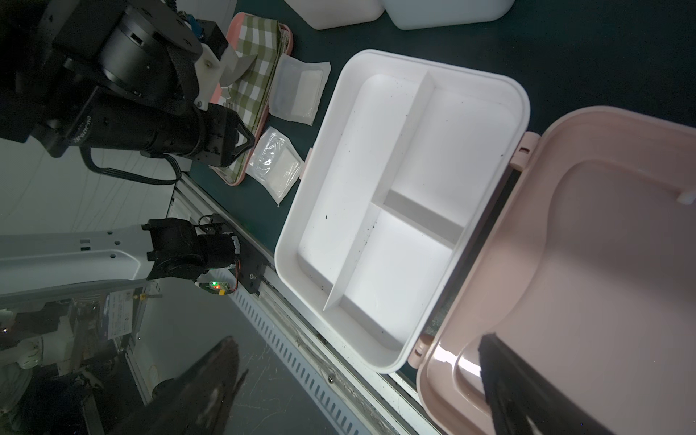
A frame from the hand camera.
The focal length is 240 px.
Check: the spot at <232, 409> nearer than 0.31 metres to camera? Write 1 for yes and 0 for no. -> 0
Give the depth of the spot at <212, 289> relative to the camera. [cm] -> Roughly 50.2 centimetres.
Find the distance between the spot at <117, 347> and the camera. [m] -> Roughly 0.763 metres.
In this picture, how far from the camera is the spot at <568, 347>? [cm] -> Roughly 15.9 centimetres.
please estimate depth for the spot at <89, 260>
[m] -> Roughly 0.302 metres.
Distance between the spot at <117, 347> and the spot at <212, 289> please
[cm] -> Roughly 57.3 centimetres.
